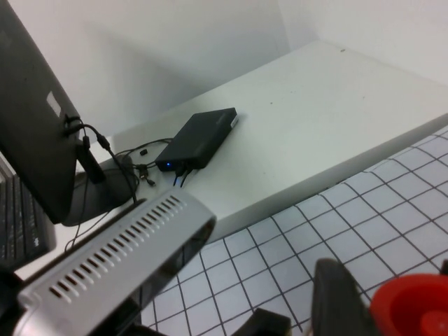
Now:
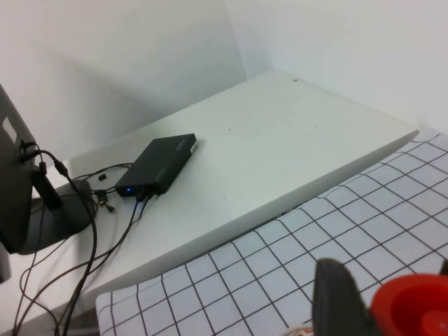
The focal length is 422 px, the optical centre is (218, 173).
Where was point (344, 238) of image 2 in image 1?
[391, 214]
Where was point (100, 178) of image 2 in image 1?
[141, 153]
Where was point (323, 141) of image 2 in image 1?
[371, 113]
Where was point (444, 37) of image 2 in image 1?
out of view
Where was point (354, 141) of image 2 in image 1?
[405, 112]
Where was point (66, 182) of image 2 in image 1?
[109, 157]
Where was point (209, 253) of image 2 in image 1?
[248, 228]
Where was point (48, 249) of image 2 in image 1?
[91, 221]
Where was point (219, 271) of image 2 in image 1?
[257, 245]
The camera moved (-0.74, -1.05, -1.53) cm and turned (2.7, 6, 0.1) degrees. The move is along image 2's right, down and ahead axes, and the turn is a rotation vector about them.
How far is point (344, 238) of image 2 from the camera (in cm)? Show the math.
In image 1: (391, 214)
Lens distortion: small
With the camera's turn undone = (391, 214) rotated by (-2.7, -6, -0.1) degrees = (342, 232)
Disparity in y = 232 - 238 = -6 px, too small to triangulate
Depth ≈ 56.1 cm
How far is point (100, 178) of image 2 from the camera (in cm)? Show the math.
In image 1: (141, 153)
Lens distortion: small
With the camera's turn undone = (141, 153) rotated by (-2.7, -6, -0.1) degrees = (94, 173)
Disparity in x = 94 - 100 = -6 px, too small to triangulate
Depth ≈ 85.9 cm
